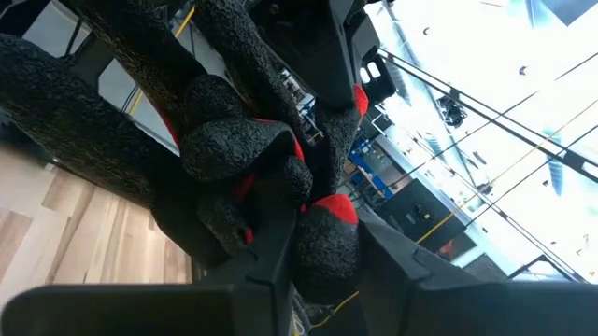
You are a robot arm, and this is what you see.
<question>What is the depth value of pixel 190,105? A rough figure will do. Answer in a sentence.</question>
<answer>The range from the camera to pixel 190,105 is 10cm.</answer>
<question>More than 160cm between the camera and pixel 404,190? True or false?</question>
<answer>True.</answer>
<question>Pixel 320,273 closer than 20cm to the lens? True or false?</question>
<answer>True.</answer>
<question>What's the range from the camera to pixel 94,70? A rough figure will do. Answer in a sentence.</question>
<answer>The range from the camera to pixel 94,70 is 48cm.</answer>
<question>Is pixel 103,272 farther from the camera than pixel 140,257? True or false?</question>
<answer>False.</answer>
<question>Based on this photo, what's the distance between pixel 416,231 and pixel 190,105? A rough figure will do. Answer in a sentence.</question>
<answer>The direct distance between pixel 416,231 and pixel 190,105 works out to 284cm.</answer>
